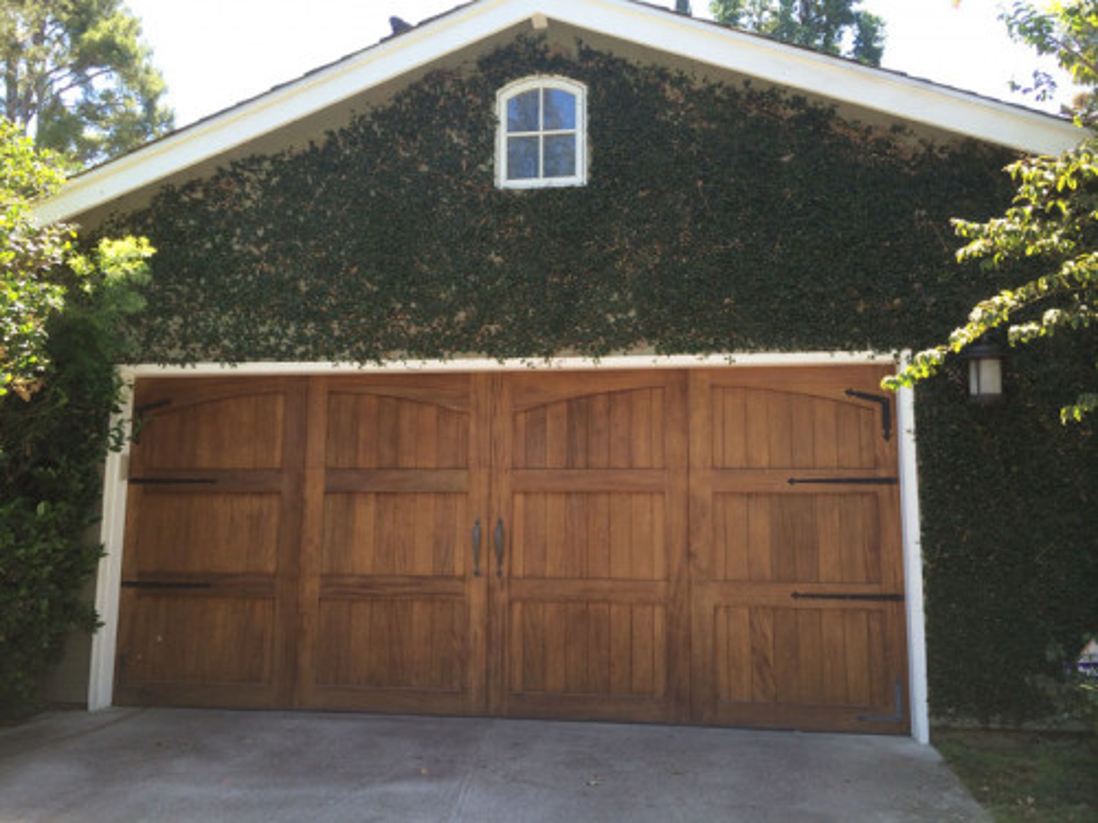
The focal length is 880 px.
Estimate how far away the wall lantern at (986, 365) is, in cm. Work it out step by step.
Opposite edges: (982, 338), (988, 403)
Physical size ≈ 36.4 cm
Size in the image = √((988 - 982)² + (403 - 338)²) = 65 px
Depth = focal length × physical size / size in the image = 880 × 36.4 / 65 = 492.8 cm
